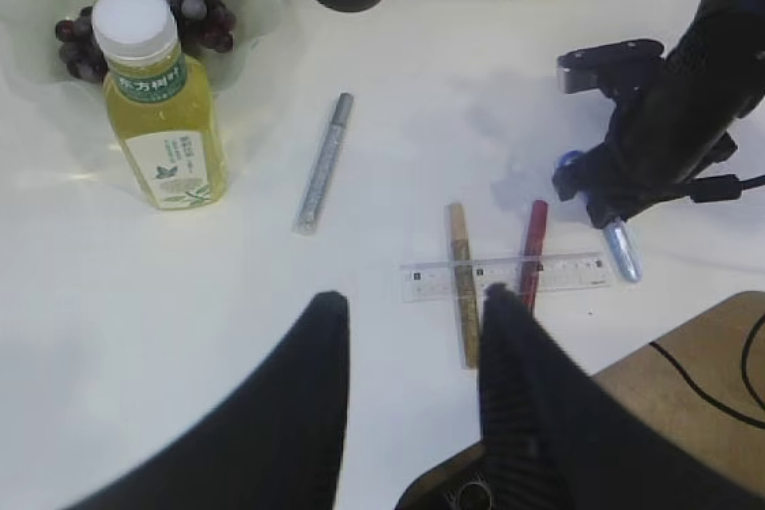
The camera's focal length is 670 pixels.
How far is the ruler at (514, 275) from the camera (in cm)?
55.7
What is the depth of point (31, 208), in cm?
50.0
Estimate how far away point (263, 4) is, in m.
0.559
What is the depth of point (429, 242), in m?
0.536
